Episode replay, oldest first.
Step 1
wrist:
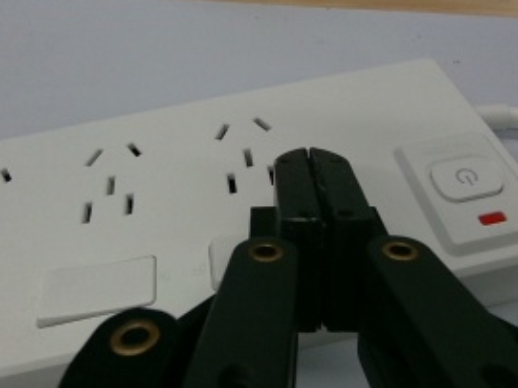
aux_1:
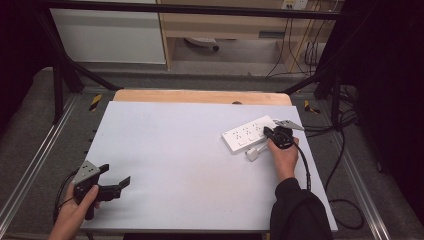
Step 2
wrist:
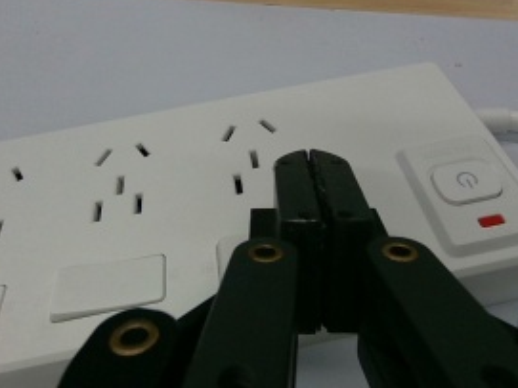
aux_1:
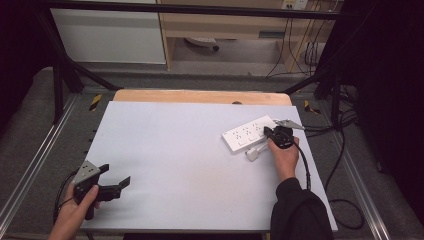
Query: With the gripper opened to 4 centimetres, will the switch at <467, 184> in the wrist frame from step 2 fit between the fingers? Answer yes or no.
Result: Yes.
